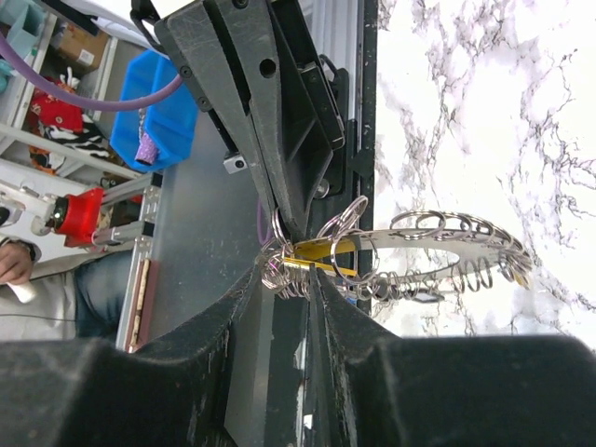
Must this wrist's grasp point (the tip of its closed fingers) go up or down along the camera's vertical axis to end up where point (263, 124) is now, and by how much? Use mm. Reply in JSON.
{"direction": "up", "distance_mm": 66}

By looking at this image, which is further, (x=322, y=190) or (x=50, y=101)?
(x=50, y=101)

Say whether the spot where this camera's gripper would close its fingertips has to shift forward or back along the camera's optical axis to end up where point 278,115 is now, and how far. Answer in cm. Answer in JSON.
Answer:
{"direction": "forward", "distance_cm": 2.0}

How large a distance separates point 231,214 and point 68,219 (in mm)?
574

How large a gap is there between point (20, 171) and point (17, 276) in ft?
5.11

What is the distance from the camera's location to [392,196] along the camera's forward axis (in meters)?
0.45

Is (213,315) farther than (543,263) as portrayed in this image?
No

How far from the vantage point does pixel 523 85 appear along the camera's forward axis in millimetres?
378

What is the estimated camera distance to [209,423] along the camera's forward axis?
0.07m

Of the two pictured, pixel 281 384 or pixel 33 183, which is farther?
pixel 33 183

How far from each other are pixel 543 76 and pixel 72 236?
1069 millimetres

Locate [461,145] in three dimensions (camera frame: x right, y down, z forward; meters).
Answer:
(0.180, -0.089, 0.406)

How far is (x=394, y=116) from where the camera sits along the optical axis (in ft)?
1.56

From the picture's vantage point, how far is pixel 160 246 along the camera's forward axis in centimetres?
77.2

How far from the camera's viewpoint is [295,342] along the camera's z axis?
48.4 cm

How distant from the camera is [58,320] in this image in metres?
0.94

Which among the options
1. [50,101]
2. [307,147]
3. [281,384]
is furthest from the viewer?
[50,101]

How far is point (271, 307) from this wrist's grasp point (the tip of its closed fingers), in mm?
392

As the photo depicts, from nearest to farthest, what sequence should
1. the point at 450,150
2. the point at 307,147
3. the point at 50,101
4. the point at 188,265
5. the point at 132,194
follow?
the point at 307,147 < the point at 450,150 < the point at 188,265 < the point at 132,194 < the point at 50,101

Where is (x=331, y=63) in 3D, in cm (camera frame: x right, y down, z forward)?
(4.3, -22.9, 51.7)

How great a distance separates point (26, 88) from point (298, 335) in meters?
1.95

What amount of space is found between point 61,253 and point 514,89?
135.4cm

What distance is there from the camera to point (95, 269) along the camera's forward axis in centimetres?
101.3

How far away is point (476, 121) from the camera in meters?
0.40

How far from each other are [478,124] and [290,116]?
0.944 feet

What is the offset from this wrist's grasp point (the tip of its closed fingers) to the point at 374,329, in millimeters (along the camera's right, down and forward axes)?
(23, 4, -64)

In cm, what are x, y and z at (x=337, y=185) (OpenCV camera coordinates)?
(5.0, -5.4, 49.9)
